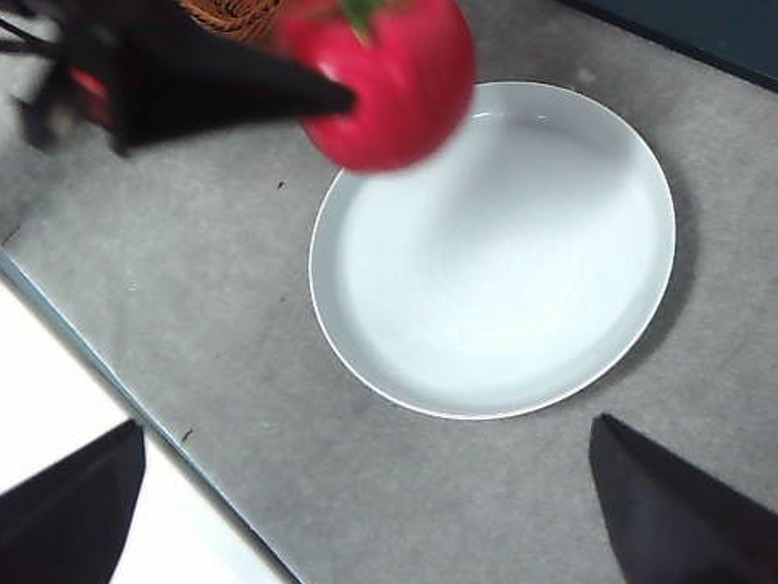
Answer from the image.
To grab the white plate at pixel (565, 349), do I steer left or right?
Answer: My answer: right.
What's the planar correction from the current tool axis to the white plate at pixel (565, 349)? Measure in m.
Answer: To center the white plate at pixel (565, 349) on the tool axis, the gripper moves 0.093 m right and 0.090 m down.
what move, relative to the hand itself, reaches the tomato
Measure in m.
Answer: You'd move 0.006 m right, 0.050 m up and 0.136 m forward.
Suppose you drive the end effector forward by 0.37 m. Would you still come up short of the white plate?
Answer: no
